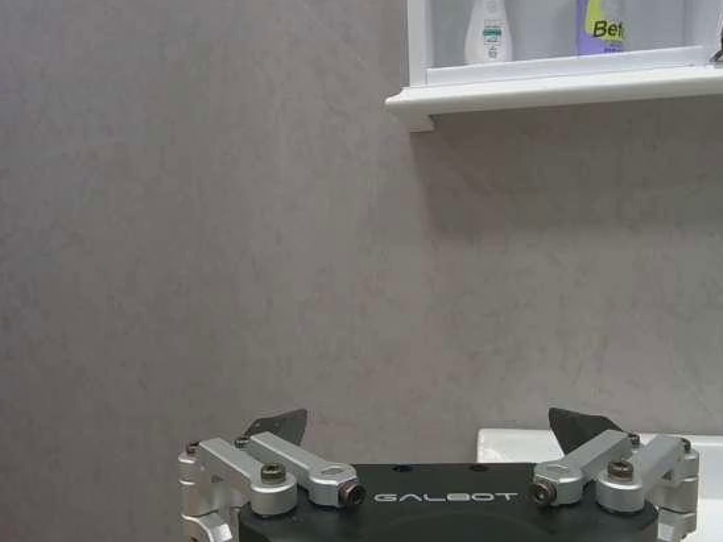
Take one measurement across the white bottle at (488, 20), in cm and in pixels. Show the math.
Real size ≈ 3.7 cm
Endpoints: (470, 20), (507, 20)
Apparent size = 507 − 470 = 37 px
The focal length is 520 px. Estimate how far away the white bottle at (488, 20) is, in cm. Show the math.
Depth = focal length × real size / apparent size = 520 × 3.7 / 37 = 52.0 cm
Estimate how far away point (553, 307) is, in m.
0.61
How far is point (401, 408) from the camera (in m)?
0.66
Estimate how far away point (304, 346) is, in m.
0.68
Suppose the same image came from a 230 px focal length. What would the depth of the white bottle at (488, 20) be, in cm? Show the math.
Depth = focal length × real size / apparent size = 230 × 3.7 / 37 = 23.0 cm
